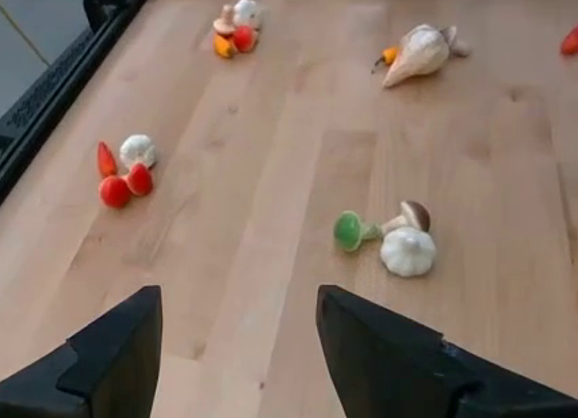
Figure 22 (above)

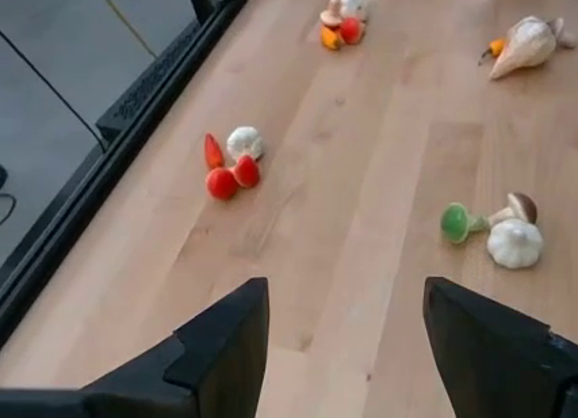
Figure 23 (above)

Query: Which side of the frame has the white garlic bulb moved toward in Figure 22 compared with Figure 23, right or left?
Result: Left
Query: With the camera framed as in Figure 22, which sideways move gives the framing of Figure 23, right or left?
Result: Left
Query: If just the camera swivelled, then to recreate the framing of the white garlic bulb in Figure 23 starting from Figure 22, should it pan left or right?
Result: Left
